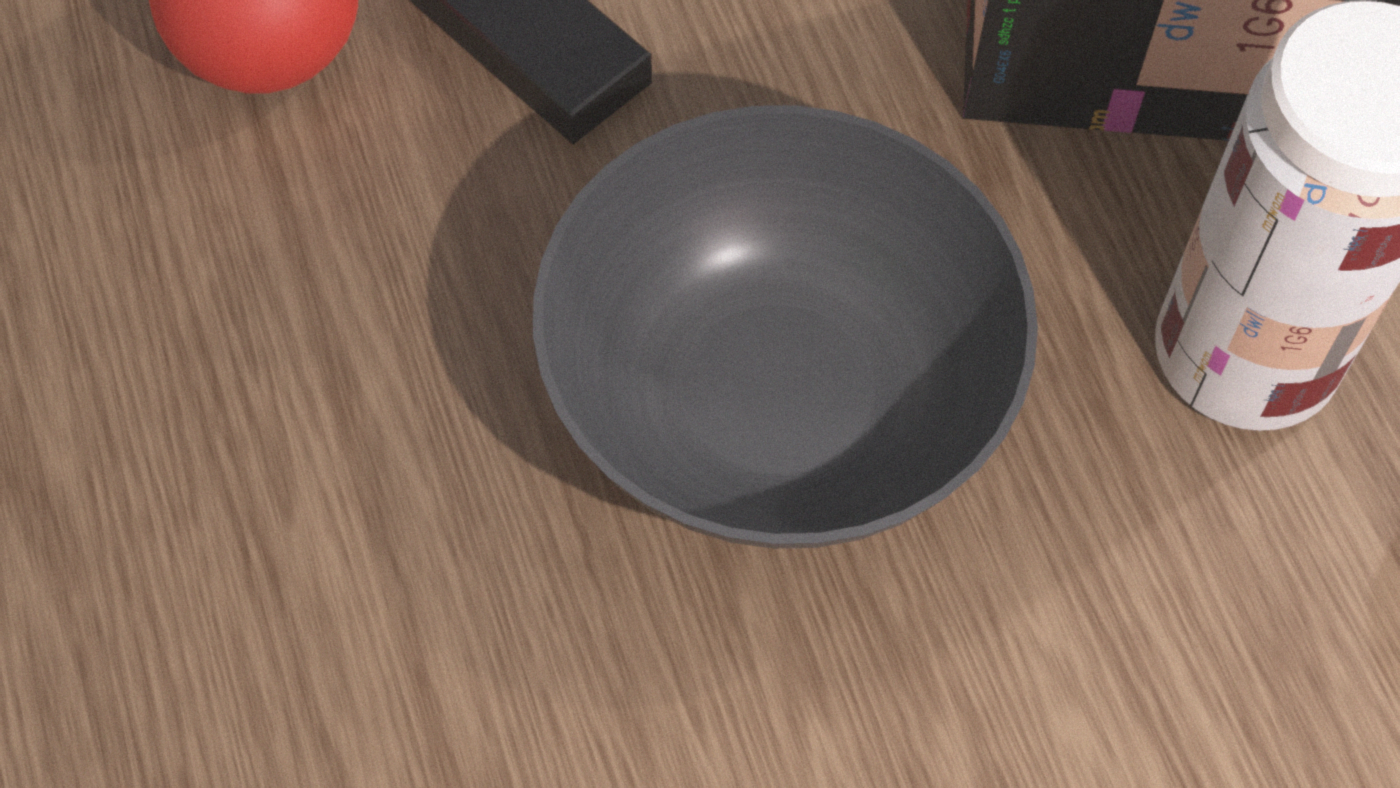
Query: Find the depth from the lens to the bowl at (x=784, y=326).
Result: roughly 70.3 centimetres
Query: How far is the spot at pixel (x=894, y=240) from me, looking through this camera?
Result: roughly 69.8 centimetres
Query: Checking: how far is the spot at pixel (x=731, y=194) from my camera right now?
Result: roughly 70.1 centimetres
